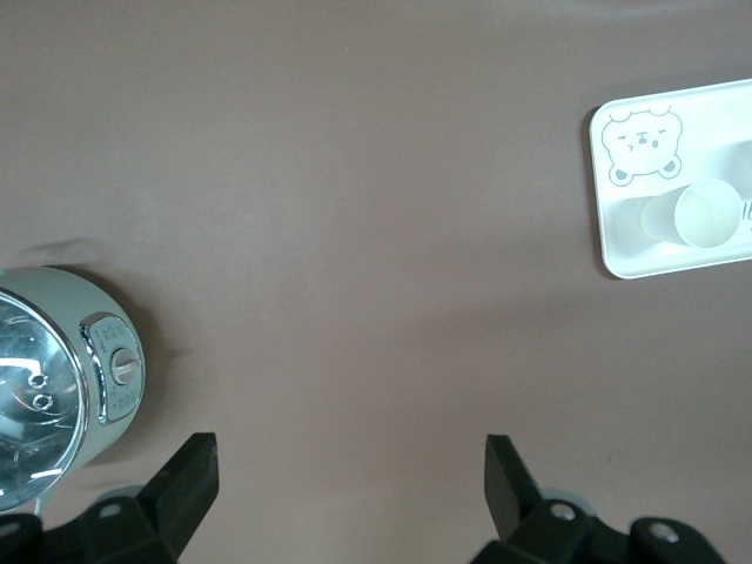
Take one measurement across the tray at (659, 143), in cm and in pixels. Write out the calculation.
Physical size ≈ 22.2 cm
Opposite edges: (668, 93), (688, 268)
Size in the image = √((688 - 668)² + (268 - 93)²) = 176 px
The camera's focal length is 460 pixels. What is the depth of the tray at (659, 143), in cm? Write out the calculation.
Distance = focal length × physical size / size in the image = 460 × 22.2 / 176 = 58.0 cm
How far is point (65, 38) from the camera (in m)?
0.539
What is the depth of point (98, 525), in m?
0.099
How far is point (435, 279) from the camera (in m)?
0.580
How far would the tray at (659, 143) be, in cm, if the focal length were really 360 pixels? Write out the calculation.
Distance = focal length × physical size / size in the image = 360 × 22.2 / 176 = 45.4 cm
